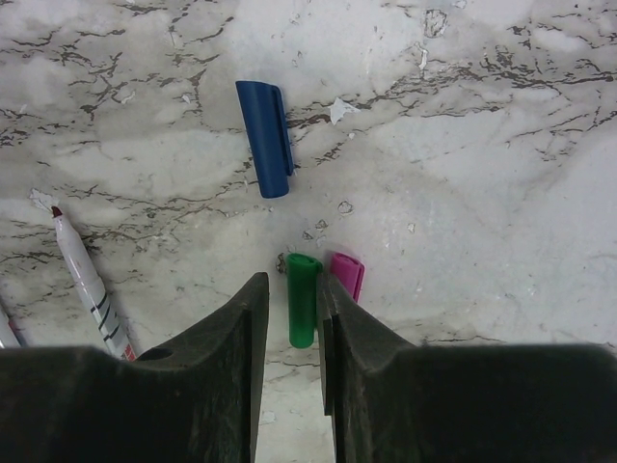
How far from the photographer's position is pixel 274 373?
18.0 centimetres

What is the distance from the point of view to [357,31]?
0.131 meters

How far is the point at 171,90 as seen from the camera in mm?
137

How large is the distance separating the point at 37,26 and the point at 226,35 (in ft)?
0.214

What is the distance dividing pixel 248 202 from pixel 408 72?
77mm

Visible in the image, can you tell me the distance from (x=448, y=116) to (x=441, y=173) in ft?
0.070

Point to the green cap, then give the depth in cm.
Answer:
(302, 300), 15.6 cm

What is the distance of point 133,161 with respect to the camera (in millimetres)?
146

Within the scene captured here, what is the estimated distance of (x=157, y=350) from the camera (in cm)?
7.5

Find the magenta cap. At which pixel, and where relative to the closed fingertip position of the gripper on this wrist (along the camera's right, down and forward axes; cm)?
[347,274], offset (2.2, -0.2, 0.5)

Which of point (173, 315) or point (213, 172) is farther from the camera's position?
point (173, 315)

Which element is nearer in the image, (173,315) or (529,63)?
(529,63)

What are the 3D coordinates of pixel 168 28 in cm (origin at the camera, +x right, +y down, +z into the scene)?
(-4.9, -7.1, 13.0)

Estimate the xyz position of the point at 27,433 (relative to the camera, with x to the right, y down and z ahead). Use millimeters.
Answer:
(-23, 16, 30)

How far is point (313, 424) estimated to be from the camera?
191mm

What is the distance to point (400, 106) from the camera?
0.456 ft

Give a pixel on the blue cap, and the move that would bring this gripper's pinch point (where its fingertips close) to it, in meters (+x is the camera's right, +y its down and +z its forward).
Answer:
(265,136), offset (-0.009, -0.052, -0.016)

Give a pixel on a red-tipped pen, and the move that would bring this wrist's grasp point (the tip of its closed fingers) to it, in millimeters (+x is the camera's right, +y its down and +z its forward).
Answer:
(90, 281), offset (-83, 1, 5)

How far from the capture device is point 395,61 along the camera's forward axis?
0.439ft

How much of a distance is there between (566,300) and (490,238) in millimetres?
49
